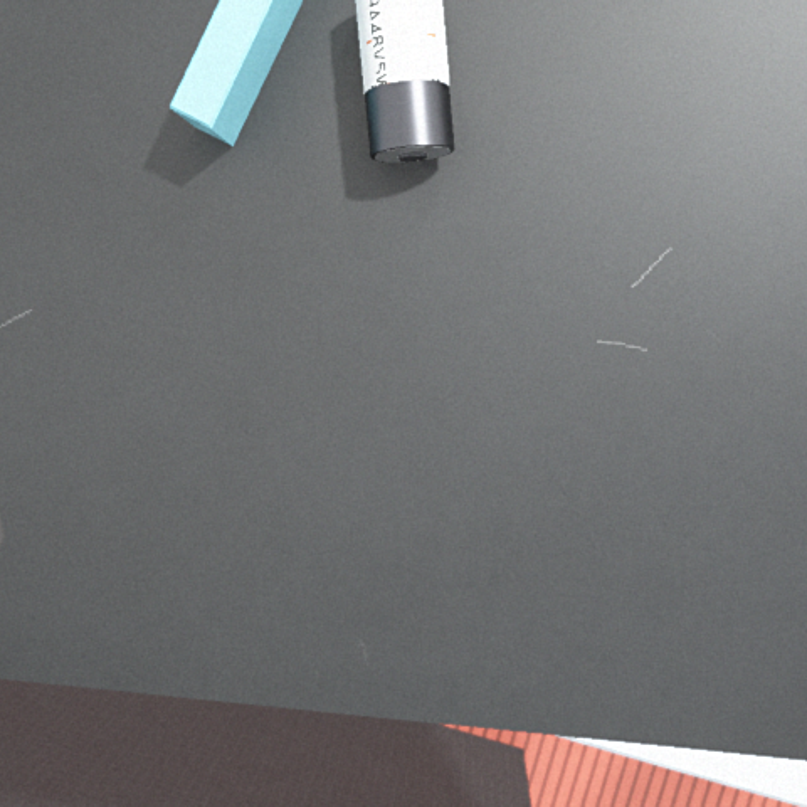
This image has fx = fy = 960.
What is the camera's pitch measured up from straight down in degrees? 6 degrees
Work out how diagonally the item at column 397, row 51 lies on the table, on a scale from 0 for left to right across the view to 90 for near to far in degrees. 85 degrees
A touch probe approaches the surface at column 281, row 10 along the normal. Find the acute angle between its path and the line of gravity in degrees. 90 degrees
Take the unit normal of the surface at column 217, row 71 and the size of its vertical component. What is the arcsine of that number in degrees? 90 degrees
